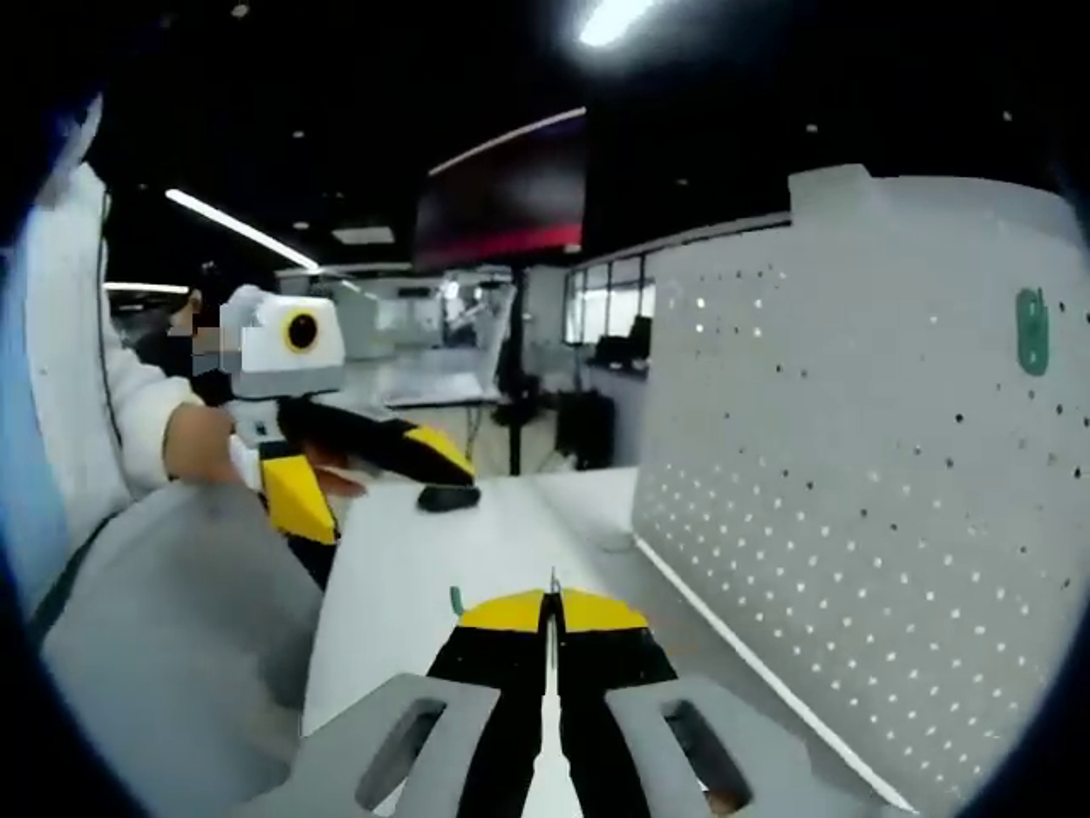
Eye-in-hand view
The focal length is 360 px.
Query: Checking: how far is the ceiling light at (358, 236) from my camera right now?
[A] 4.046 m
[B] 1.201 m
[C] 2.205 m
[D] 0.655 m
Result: A
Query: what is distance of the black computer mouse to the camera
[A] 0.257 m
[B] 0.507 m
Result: B
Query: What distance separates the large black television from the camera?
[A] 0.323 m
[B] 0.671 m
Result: B
